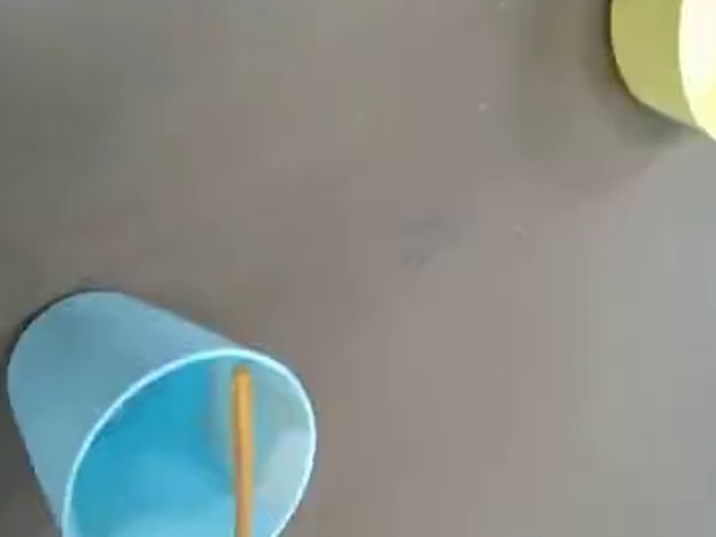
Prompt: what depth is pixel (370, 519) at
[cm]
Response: 36.6

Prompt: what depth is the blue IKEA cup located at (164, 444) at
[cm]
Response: 25.7

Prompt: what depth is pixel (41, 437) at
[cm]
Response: 19.9

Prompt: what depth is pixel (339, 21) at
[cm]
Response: 28.5

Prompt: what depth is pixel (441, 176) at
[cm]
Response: 33.1

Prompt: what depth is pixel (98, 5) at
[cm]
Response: 23.8

